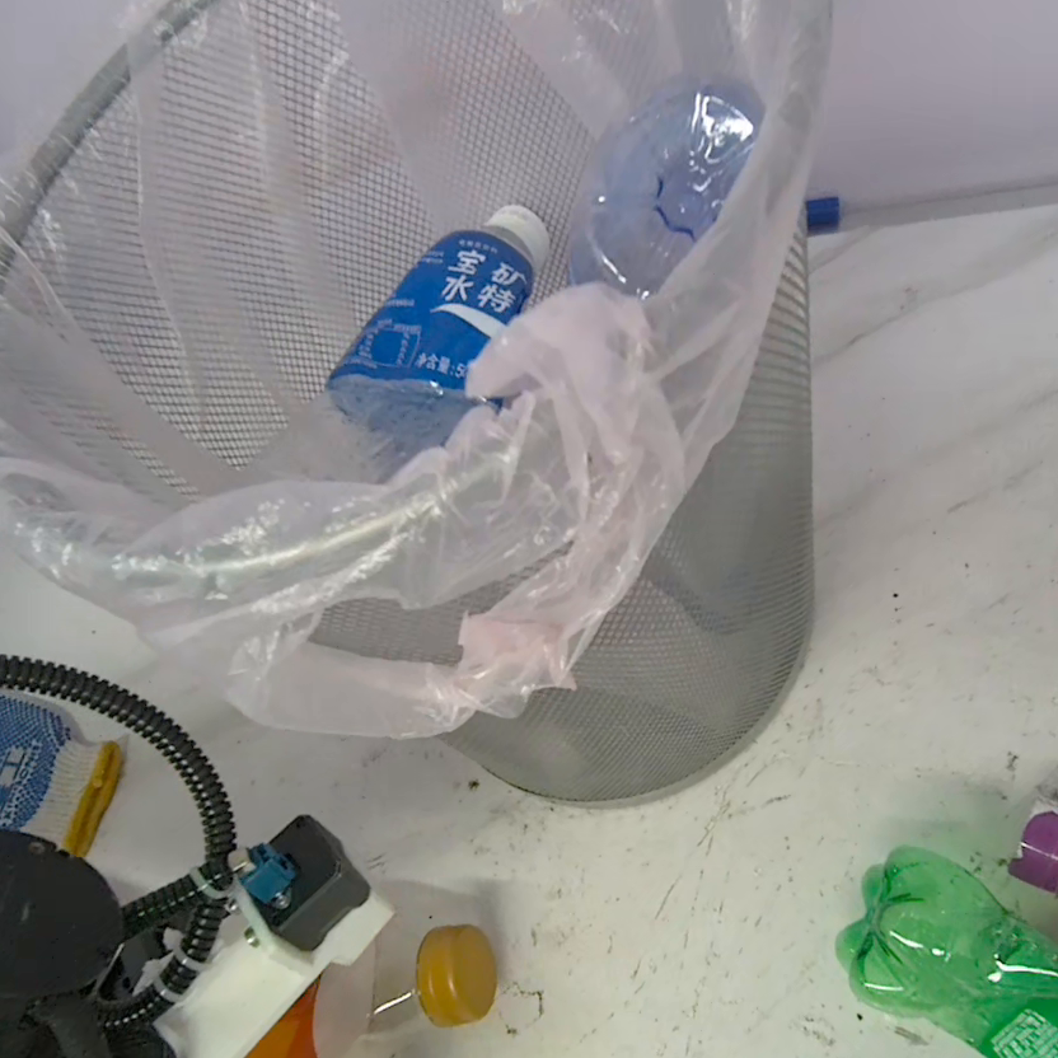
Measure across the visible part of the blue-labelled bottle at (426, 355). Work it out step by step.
Actual size: about 11.4 cm
Edge pixels: (367, 432), (535, 214)
Size in pixels = sqrt((535 - 367)^2 + (432 - 214)^2) = 275 px
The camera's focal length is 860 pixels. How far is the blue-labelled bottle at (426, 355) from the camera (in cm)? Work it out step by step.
Distance from the camera = focal length * actual size / size in pixels = 860 * 11.4 / 275 = 35.7 cm
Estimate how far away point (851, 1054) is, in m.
0.35
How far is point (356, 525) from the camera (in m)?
0.16
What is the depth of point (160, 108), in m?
0.30
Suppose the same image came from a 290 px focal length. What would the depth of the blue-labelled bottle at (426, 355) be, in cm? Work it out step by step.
Distance from the camera = focal length * actual size / size in pixels = 290 * 11.4 / 275 = 12.0 cm
